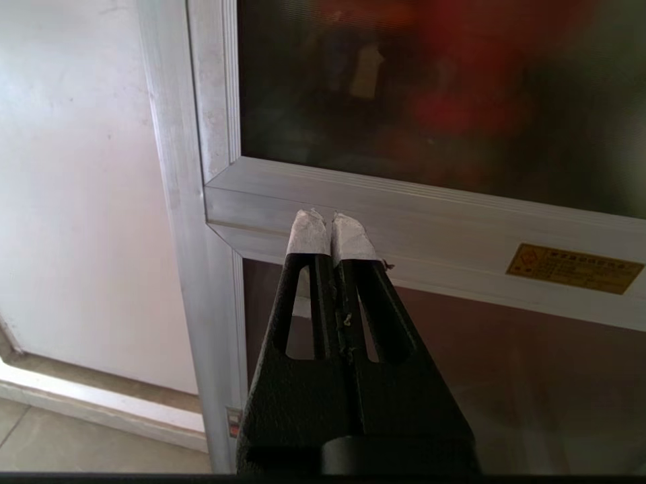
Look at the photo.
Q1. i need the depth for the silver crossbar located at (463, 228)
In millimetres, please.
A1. 331

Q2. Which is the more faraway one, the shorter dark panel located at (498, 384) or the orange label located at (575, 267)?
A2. shorter dark panel

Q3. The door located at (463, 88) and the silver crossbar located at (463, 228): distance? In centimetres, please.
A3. 10.6

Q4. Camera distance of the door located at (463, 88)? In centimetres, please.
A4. 27.3

